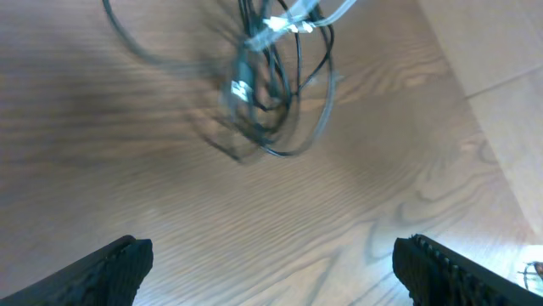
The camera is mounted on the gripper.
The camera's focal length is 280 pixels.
> Depth ordering question: the surface at (461,242) in front of the surface at (273,274) relative to the camera?
No.
> i need the depth for the surface at (44,114)
The depth at the surface at (44,114) is 22.2 cm.
> depth of the surface at (49,197)
The surface at (49,197) lies at roughly 20.8 cm from the camera.
> Is the surface at (301,286) nearer the camera than the surface at (460,227), or is it the reverse?
Measured from the camera, the closer of the surface at (301,286) and the surface at (460,227) is the surface at (301,286).
> Give the depth of the surface at (344,53) relative to the camera.
The distance from the camera to the surface at (344,53) is 47.8 cm.
> For the log: distance between the surface at (460,227) and the surface at (461,242)?
The real-world distance between the surface at (460,227) and the surface at (461,242) is approximately 2.8 cm.
> What distance is there between the surface at (273,274) and the surface at (49,197)?
The surface at (49,197) lies at a distance from the surface at (273,274) of about 21.0 cm.
> Determine the distance from the surface at (44,114) to the surface at (301,286).
Straight-line distance, the surface at (44,114) to the surface at (301,286): 29.0 cm.
